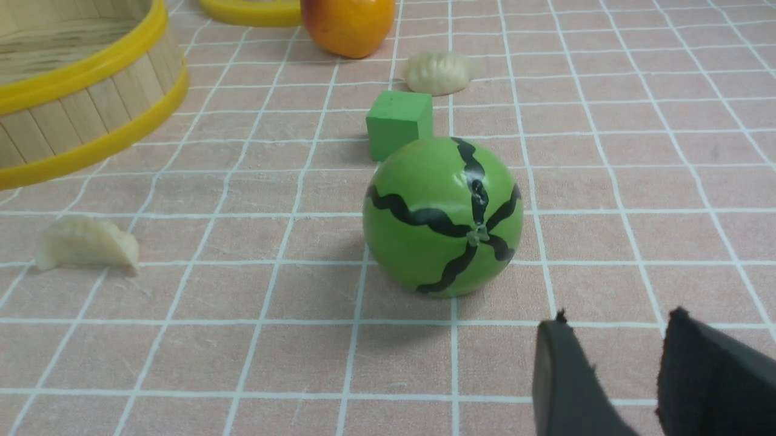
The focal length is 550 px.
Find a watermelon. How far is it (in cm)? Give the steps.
Position in the image: (443, 200)
Edges: (362, 217), (522, 217)
Apparent size = 522 - 362 = 160 px
Real size ~ 7.2 cm
Depth = focal length * real size / apparent size = 550 * 7.2 / 160 = 24.8 cm
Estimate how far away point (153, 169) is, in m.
0.378
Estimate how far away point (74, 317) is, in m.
0.287
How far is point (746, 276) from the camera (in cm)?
27.2
